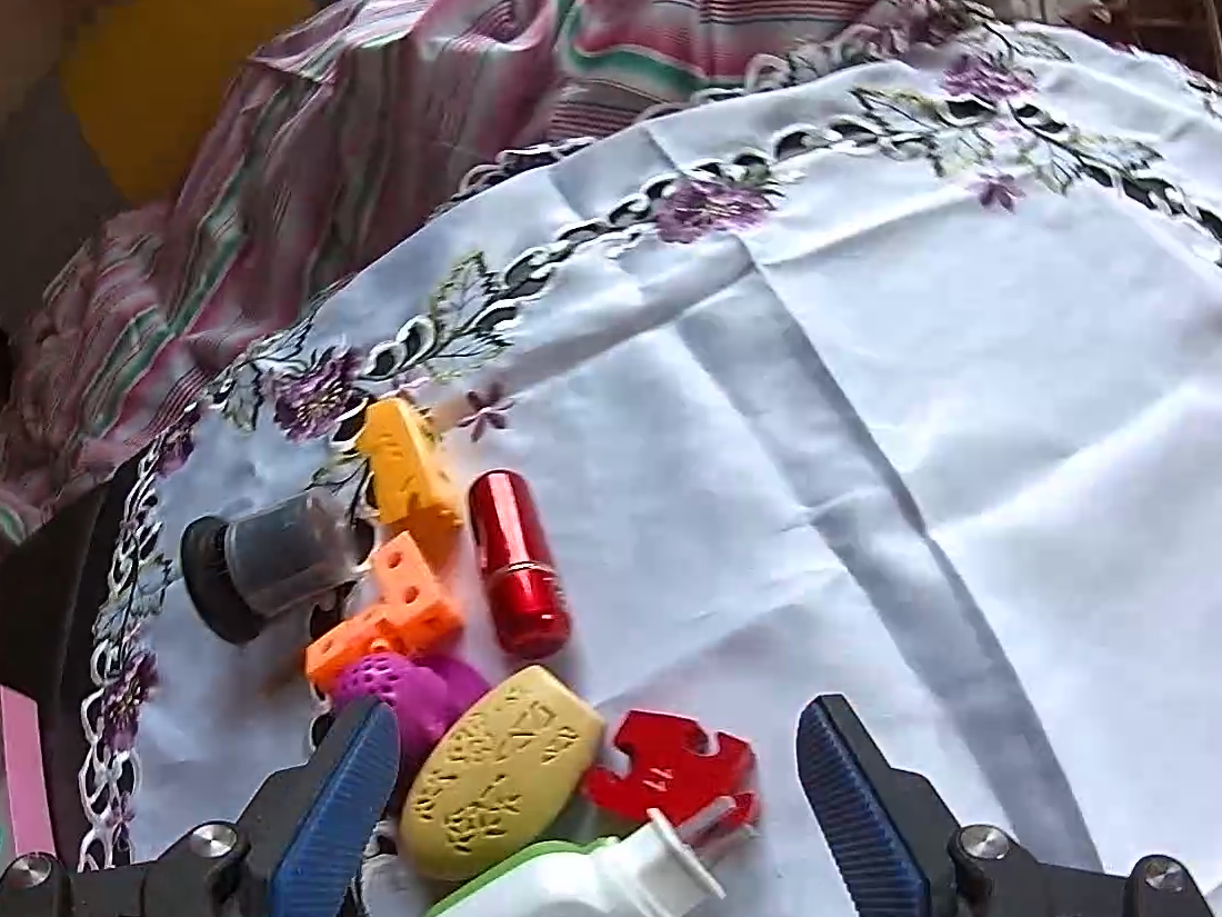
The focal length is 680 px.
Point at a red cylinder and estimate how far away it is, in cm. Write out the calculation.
Position in the image: (518, 564)
Endpoints: (481, 576), (550, 557)
Span in the image = sqrt((550 - 481)**2 + (576 - 557)**2) = 72 px
Real span ~ 2.5 cm
Distance from the camera = focal length * real span / span in the image = 680 * 2.5 / 72 = 23.6 cm
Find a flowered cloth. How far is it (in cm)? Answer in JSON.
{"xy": [1001, 408], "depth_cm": 20.7}
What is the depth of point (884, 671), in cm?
18.2
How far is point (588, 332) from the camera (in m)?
0.299
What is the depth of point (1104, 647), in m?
0.156
